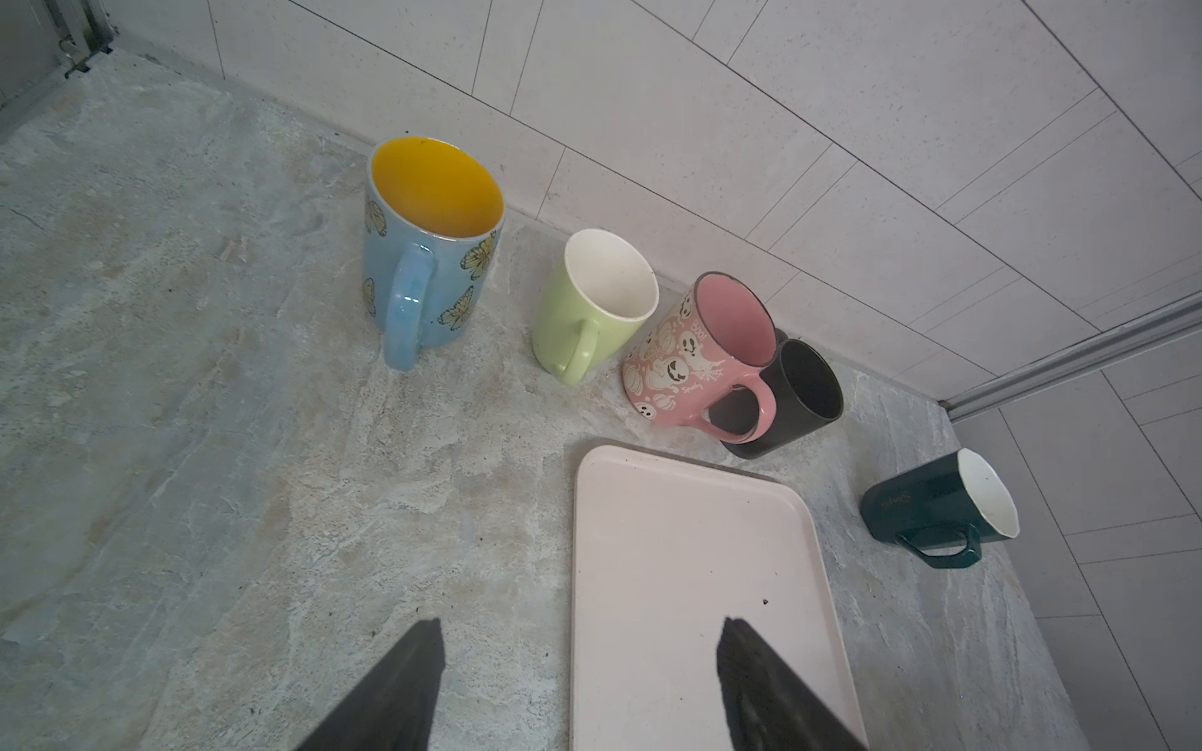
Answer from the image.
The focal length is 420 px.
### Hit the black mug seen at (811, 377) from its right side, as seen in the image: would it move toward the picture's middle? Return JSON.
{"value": "yes"}

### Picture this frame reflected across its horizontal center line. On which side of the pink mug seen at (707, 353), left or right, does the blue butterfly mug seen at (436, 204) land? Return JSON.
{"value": "left"}

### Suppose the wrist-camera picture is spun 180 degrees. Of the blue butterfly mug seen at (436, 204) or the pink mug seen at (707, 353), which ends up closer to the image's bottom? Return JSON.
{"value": "the blue butterfly mug"}

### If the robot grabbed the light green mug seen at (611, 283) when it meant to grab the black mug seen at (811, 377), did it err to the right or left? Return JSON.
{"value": "left"}

